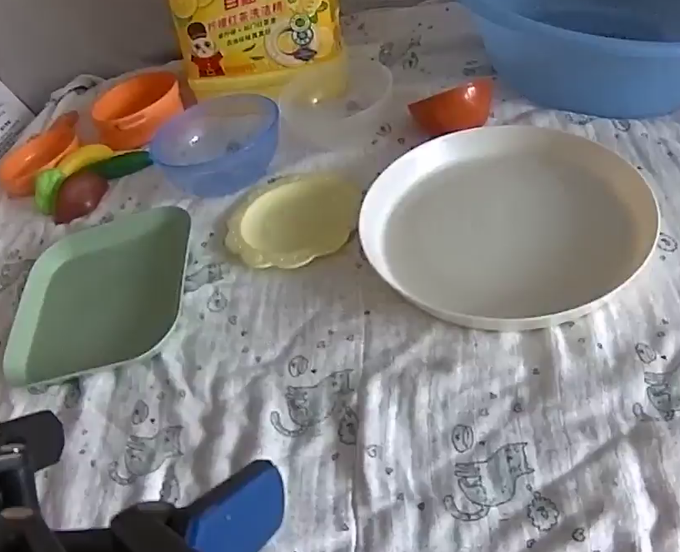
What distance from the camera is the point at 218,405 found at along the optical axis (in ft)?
1.094

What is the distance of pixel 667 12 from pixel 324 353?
48.0 centimetres

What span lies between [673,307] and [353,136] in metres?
0.268

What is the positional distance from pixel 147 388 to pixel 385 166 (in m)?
0.233

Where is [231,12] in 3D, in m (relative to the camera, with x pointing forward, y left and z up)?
(0.492, 0.101, 0.223)

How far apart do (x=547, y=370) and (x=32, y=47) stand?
758 millimetres

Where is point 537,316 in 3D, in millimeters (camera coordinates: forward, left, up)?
(333, -110, -22)

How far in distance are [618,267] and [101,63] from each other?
0.664 metres

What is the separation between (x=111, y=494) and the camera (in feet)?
1.005

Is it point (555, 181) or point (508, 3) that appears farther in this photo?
point (508, 3)

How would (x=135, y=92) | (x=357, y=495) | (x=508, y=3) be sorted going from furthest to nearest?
(x=135, y=92) > (x=508, y=3) > (x=357, y=495)

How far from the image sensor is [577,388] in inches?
11.46

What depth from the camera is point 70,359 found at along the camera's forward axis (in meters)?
0.383

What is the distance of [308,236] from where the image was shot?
1.367ft

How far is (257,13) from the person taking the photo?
490mm

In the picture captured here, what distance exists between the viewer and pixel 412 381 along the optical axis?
1.043ft

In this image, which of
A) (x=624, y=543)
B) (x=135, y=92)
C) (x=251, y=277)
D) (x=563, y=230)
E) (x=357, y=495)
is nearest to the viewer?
(x=624, y=543)

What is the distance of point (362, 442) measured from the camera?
0.977ft

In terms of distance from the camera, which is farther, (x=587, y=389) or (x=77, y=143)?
(x=77, y=143)

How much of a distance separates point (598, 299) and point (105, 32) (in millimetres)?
656

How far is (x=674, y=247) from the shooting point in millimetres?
347

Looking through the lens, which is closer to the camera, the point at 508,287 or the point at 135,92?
the point at 508,287

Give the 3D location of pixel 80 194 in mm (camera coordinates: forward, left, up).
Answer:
(497, 226, 71)
